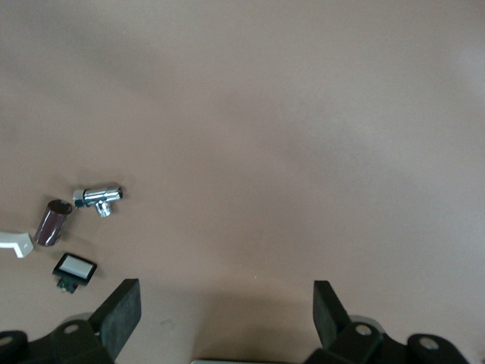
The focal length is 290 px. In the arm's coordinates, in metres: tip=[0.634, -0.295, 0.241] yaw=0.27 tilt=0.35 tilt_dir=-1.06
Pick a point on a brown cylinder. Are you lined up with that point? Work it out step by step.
Brown cylinder: pixel (57, 208)
Going straight down, the gripper lands at: (219, 157)
Error right in the image ≈ -0.215 m
Error up in the image ≈ -0.056 m
Image right, in the arm's axes = (cos(yaw), sin(yaw)) = (cos(0.27), sin(0.27)) = (0.964, 0.267)
Image up, in the arm's axes = (-sin(yaw), cos(yaw)) = (-0.267, 0.964)
Move = error right · image right + error up · image up = -0.215 · (0.964, 0.267) + (-0.056) · (-0.267, 0.964) = (-0.192, -0.111) m
New position = tip + move = (0.634, -0.295) + (-0.192, -0.111) = (0.442, -0.406) m
Length of the move = √((-0.192)² + (-0.111)²) = 0.222 m
Lined up (within 0.02 m)? 0.222 ≥ 0.02, so no
